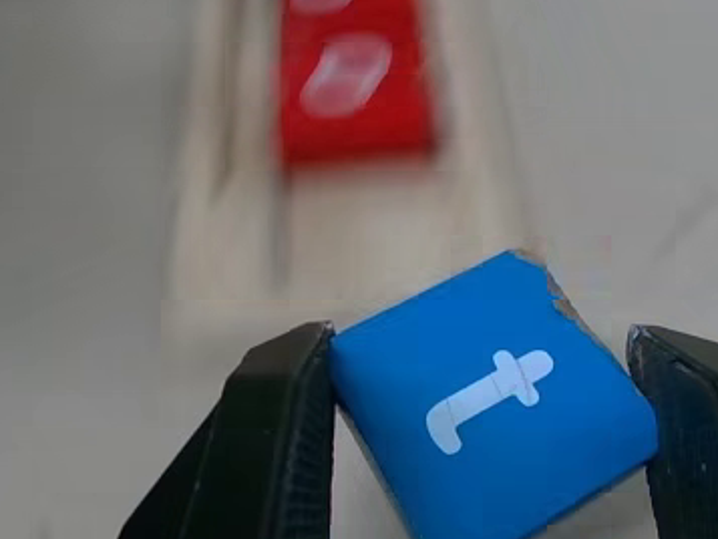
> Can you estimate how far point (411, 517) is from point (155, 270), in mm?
roughly 83 mm
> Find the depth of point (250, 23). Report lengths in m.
roughly 0.186 m
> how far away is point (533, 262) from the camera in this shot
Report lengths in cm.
roughly 10.7 cm
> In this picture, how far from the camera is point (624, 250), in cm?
roughly 14.1 cm
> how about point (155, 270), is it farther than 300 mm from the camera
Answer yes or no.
no
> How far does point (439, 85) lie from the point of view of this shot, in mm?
roughly 167 mm
